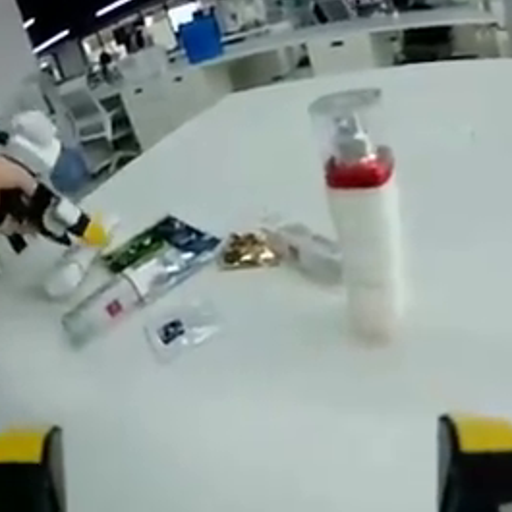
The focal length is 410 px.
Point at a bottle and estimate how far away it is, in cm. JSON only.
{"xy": [358, 161], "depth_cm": 21.7}
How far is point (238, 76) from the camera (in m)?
3.004
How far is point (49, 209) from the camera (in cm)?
44.6
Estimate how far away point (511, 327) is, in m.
0.239
